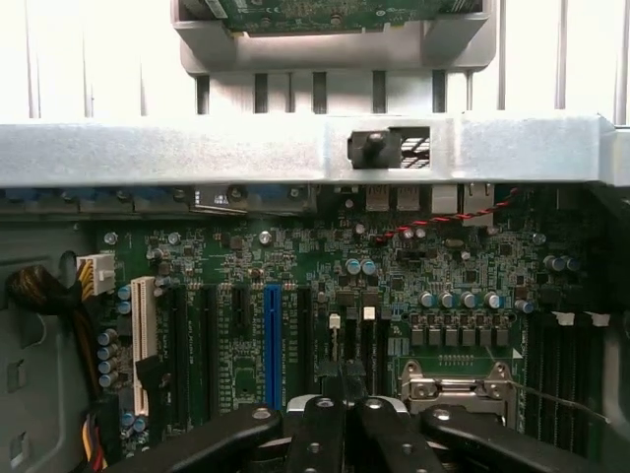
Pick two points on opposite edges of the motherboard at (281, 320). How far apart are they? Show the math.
Actual size ≈ 30.7 cm
Endpoints: (101, 320), (601, 322)
Size in pixels = √((601 − 101)² + (322 − 320)²) = 500 px
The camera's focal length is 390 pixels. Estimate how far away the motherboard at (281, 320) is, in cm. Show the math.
Depth = focal length × actual size / size in pixels = 390 × 30.7 / 500 = 23.9 cm
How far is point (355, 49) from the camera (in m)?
0.252
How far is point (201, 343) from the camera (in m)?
0.245
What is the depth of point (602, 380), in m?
0.242
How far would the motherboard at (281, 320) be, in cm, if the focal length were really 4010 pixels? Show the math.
Depth = focal length × actual size / size in pixels = 4010 × 30.7 / 500 = 246.2 cm
